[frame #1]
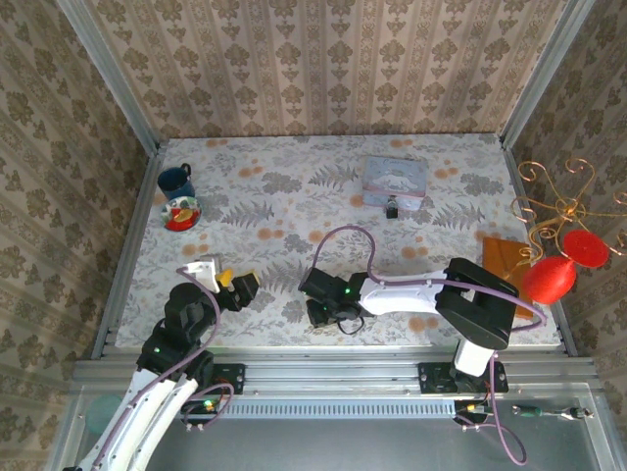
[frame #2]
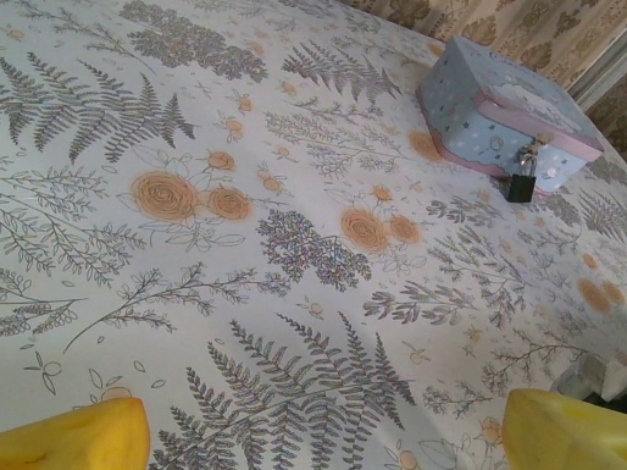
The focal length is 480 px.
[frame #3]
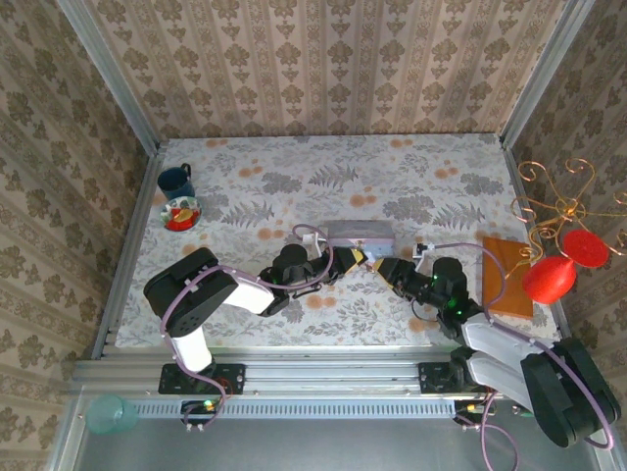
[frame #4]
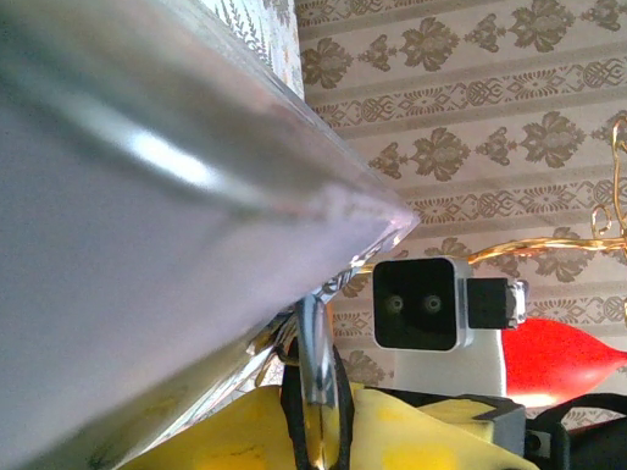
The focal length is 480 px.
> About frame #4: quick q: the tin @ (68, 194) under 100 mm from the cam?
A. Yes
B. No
A
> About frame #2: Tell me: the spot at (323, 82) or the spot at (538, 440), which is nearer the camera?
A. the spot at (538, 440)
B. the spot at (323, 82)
A
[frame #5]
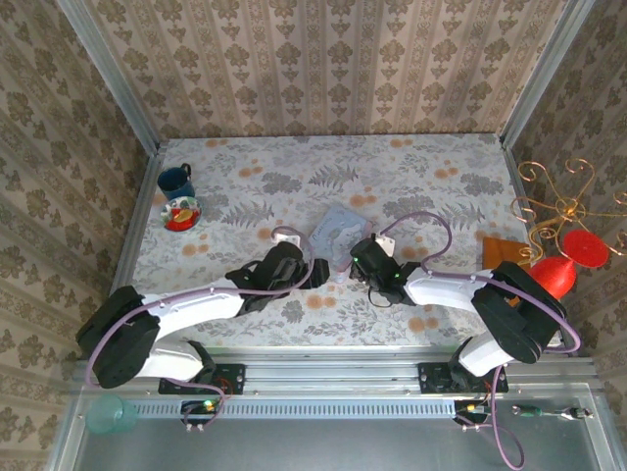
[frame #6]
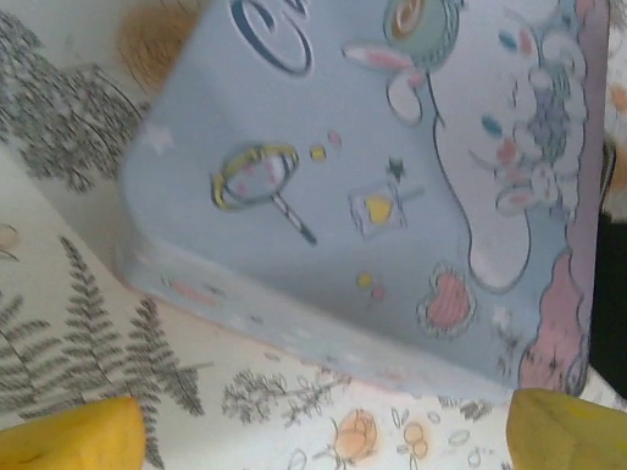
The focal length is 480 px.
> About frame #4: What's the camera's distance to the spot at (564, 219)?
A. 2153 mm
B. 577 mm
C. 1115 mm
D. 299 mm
B
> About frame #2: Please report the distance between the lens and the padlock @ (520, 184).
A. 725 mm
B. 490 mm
B
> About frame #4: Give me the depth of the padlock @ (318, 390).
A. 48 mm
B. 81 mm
B
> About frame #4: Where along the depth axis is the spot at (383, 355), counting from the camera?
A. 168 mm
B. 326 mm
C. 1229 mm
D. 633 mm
D
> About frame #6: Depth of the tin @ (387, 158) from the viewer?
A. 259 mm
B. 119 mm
B
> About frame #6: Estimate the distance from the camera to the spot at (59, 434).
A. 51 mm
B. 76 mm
B
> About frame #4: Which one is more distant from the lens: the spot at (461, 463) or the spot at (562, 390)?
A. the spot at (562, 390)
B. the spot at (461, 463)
A
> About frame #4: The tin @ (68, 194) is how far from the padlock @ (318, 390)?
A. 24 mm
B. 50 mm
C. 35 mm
B
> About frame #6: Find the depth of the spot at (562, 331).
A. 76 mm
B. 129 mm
B
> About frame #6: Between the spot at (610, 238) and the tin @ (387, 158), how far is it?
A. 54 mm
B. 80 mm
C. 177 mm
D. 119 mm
B
